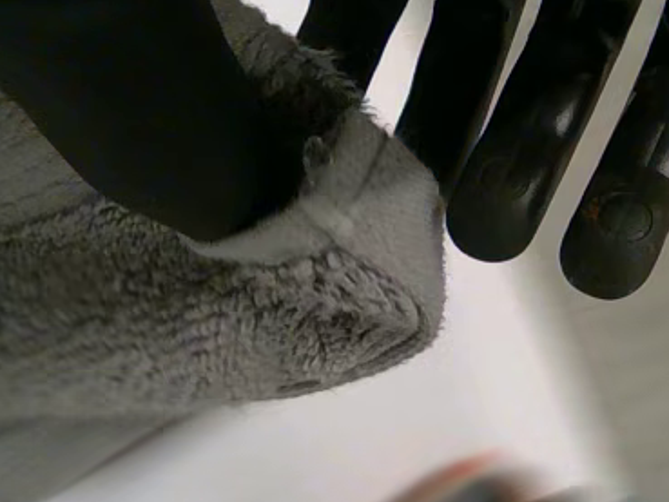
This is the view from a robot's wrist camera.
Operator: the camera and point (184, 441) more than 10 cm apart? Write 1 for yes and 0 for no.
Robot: 1
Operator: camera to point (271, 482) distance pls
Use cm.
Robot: 26.9 cm
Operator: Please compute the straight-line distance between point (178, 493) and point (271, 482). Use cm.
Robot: 4.0 cm
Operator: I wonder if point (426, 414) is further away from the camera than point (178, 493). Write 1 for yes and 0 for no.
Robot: 1
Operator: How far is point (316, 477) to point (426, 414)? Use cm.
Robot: 8.0 cm
